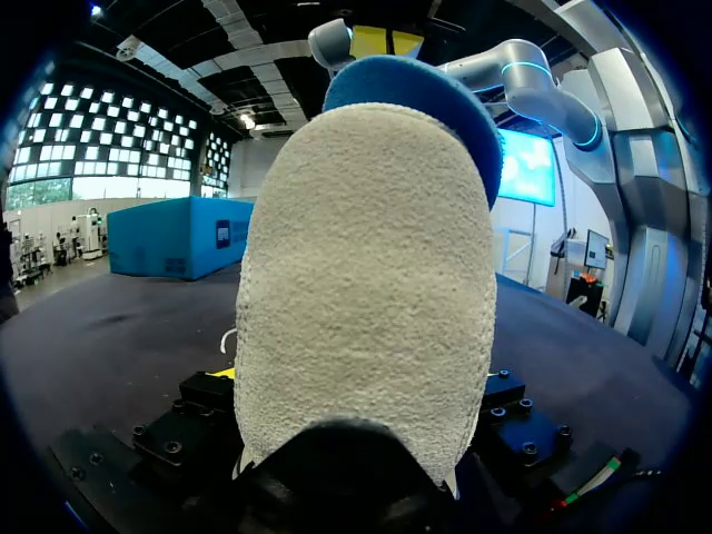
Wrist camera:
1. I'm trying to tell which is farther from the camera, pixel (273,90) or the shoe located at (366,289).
Pixel (273,90), I'd say.
